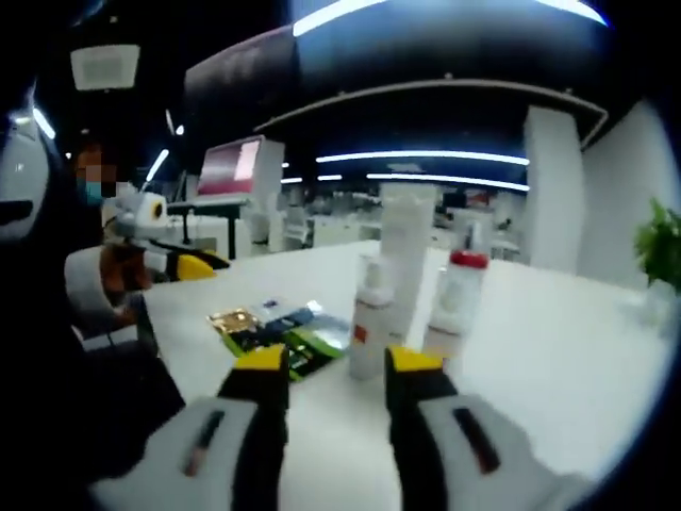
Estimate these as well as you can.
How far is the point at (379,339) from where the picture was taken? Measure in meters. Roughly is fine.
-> 0.2 m
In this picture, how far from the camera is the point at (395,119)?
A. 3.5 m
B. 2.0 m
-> A
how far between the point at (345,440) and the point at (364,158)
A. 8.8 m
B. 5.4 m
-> B
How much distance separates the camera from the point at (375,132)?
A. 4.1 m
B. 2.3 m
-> A
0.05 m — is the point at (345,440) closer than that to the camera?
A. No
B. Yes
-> A
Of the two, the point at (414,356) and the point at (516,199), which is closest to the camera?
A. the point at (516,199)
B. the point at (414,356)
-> B
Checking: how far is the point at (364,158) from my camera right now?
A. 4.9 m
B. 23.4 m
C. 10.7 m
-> A
